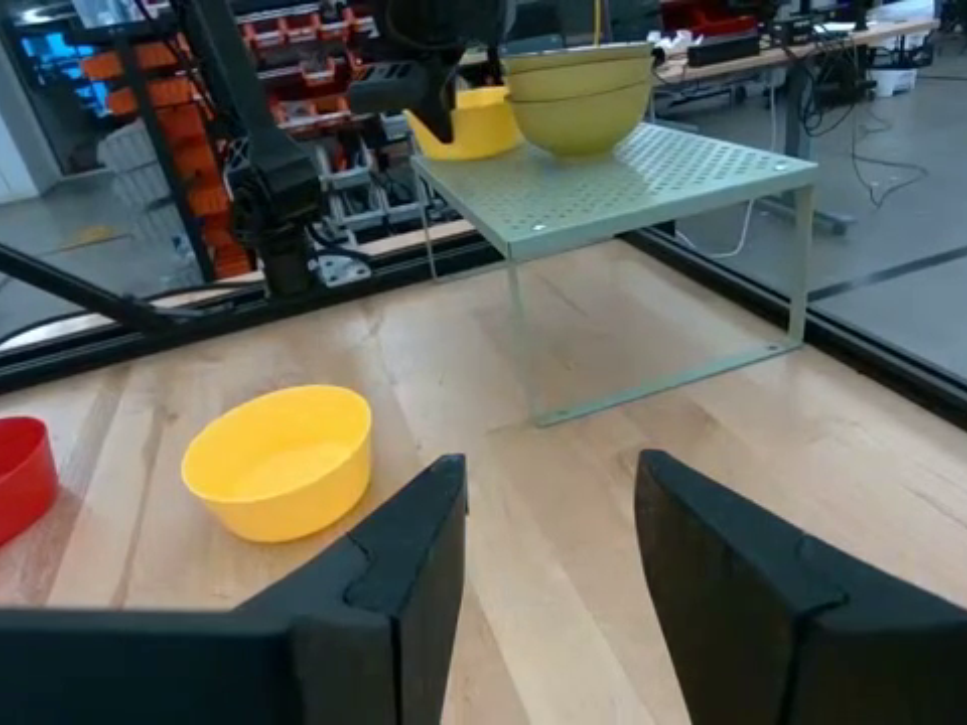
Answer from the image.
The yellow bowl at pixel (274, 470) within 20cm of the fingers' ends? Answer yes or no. no
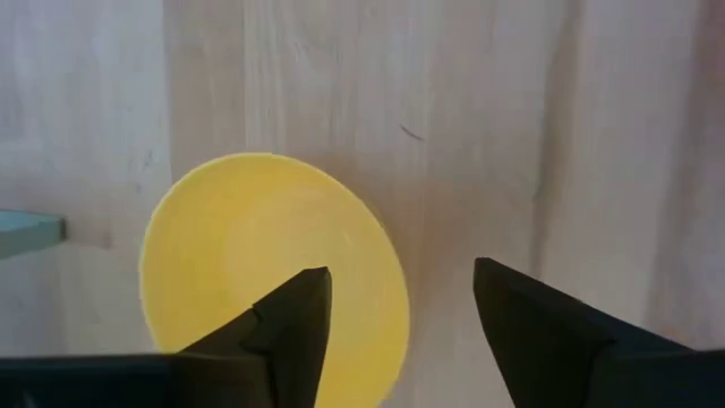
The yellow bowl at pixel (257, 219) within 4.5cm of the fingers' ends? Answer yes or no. no
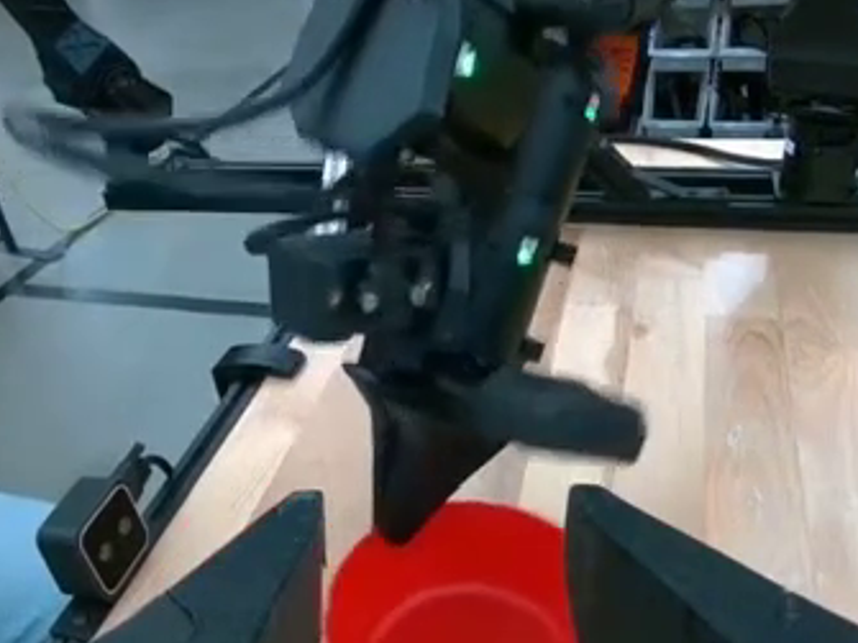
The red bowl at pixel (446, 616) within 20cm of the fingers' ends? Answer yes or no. no
